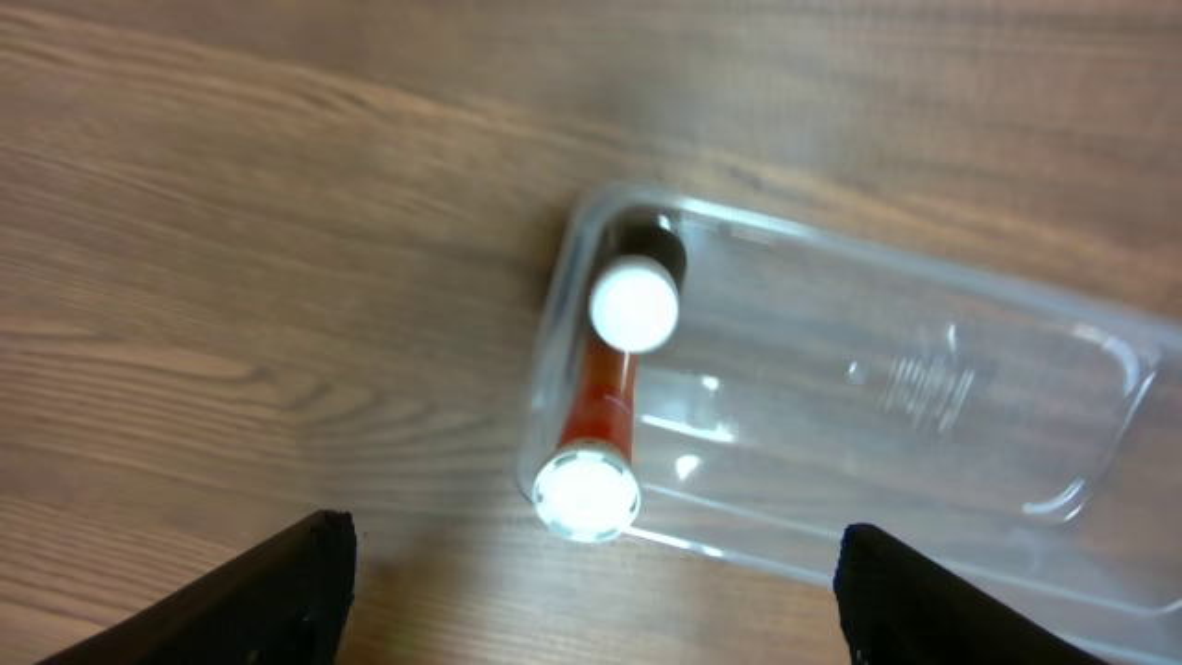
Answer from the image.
Prompt: Is the white cap near <634, 292>'s width bigger than 4 cm?
Response: no

Prompt: When you look at this photo, can you tell me which of the two, the container near <892, 388> or the white cap near <634, 292>, is positioned farther away from the camera that took it?
Response: container

